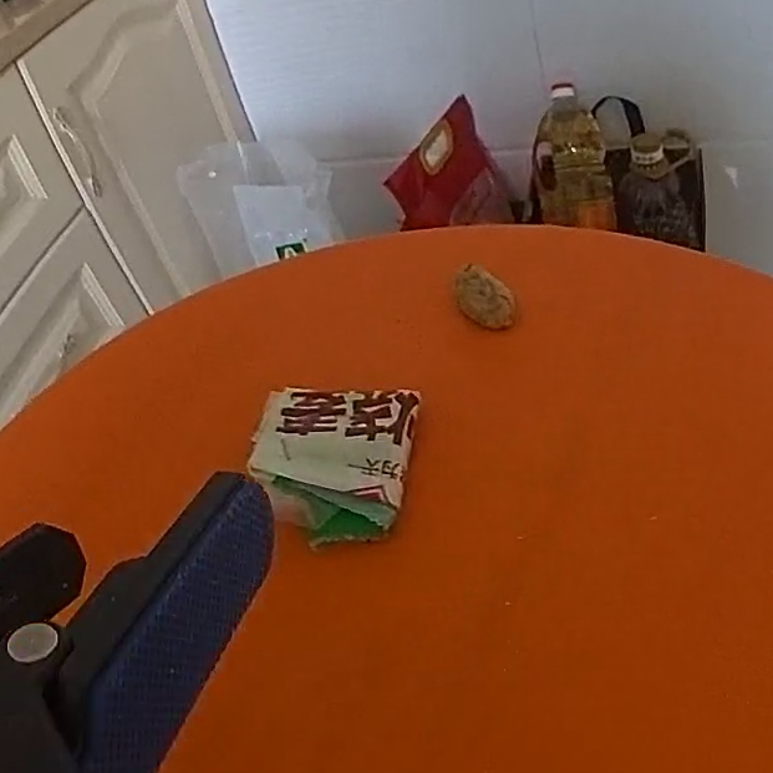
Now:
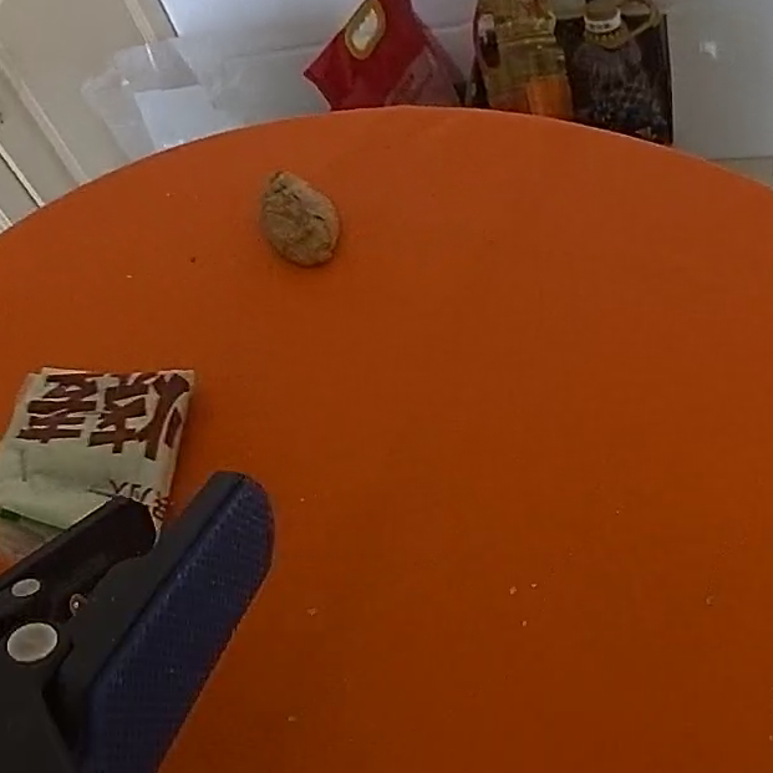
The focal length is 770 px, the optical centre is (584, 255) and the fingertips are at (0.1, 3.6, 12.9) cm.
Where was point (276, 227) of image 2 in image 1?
[473, 301]
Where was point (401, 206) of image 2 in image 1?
[560, 293]
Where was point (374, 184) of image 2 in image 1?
[537, 275]
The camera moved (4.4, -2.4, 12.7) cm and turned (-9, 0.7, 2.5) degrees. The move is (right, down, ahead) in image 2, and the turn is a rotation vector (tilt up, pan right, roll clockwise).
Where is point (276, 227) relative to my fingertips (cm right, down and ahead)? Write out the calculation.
In image 1: (473, 301)
Lens distortion: too large to triangulate
Depth ~ 24.1 cm
Right of the camera ~ -10.2 cm
Down from the camera ~ -0.9 cm
Offset = (right, down, depth) - fingertips = (-10.2, -0.9, 24.1) - (0.1, 3.6, 12.9) = (-10.3, -4.5, 11.2) cm
Is that point where the fingertips would close? no
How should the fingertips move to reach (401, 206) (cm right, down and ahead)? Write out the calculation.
In image 1: (560, 293)
Lens distortion: small
Without the rotation = (560, 293) rotated by (9, -0.7, -2.5) degrees = (549, 173)
Parallax in x = 549 - 401 = 148 px
Pixels from centre = 549 - 584 = -35 px
Depth = (focal length * move right - pixels from centre * move ahead) / parallax = (770 * 4.4 - (-35) * 12.7) / 148 = (3388 - (-444.5)) / 148 = 3832.5 / 148 = 25.9 cm
Right of the camera ~ -6.3 cm
Down from the camera ~ -1.7 cm
Offset = (right, down, depth) - fingertips = (-6.3, -1.7, 25.9) - (0.1, 3.6, 12.9) = (-6.4, -5.3, 13.0) cm
Is that point where the fingertips would close? no
